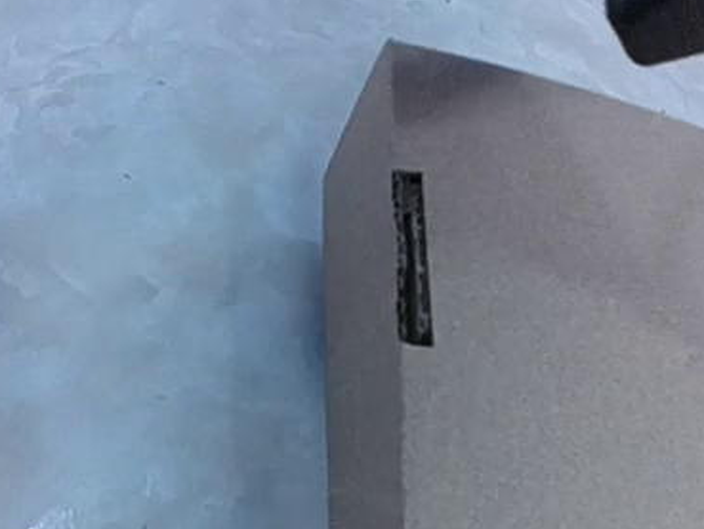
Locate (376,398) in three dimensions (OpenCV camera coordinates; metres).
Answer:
(0.004, 0.021, 0.103)

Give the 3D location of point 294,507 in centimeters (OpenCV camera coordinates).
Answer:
(-1.2, 5.0, 13.2)

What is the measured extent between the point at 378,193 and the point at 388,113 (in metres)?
0.015

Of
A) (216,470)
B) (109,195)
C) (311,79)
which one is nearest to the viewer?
(216,470)

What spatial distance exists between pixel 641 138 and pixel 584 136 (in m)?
0.016

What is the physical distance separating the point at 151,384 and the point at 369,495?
0.061 m

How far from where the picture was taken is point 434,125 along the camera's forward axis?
11.6 centimetres

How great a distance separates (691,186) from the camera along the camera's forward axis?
5.01 inches

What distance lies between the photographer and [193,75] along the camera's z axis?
19.7 centimetres

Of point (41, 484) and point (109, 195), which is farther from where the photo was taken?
point (109, 195)

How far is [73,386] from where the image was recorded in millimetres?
134

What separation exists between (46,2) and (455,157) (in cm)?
16.6

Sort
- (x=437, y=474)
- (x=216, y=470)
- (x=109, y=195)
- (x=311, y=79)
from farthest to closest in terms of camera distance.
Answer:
(x=311, y=79) → (x=109, y=195) → (x=216, y=470) → (x=437, y=474)

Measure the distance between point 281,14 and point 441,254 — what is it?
15.5 cm

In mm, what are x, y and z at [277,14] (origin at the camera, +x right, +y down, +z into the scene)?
(-26, -88, 226)

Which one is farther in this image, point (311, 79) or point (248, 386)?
point (311, 79)

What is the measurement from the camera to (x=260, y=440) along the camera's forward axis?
13.9cm

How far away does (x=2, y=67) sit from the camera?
0.593 feet

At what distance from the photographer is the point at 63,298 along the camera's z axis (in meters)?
0.145

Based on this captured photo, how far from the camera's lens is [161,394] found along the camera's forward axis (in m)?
0.139

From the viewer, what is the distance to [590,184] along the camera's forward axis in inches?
4.68

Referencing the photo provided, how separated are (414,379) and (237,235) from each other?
8.6 centimetres

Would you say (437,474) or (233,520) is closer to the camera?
(437,474)
